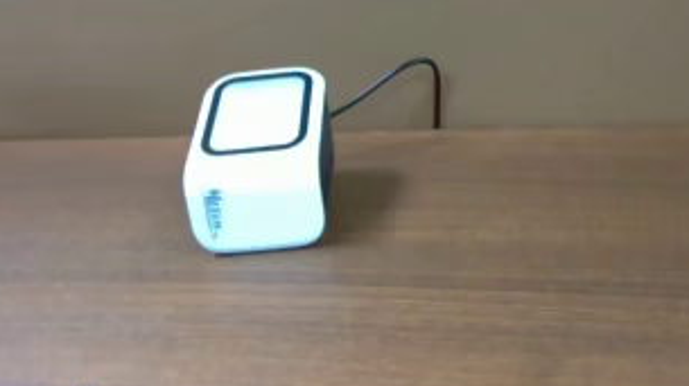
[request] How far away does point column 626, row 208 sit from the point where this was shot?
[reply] roughly 471 millimetres
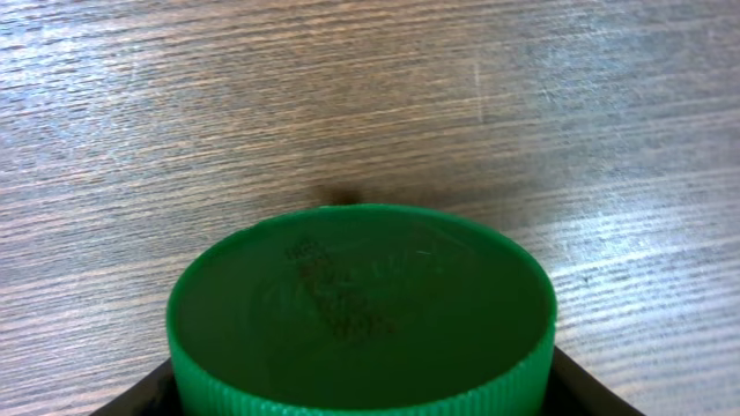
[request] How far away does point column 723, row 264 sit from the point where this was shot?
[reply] roughly 147 millimetres
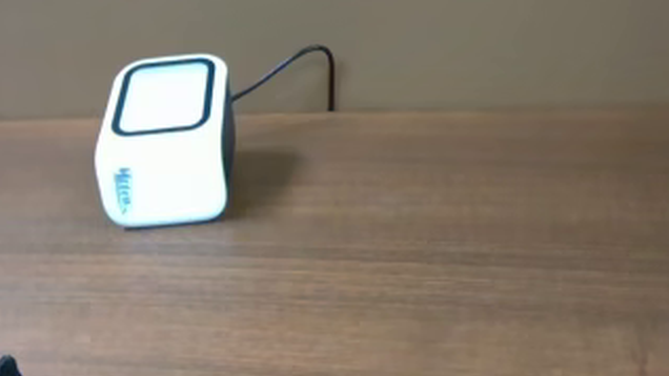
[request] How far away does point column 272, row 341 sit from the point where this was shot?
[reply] roughly 377 millimetres
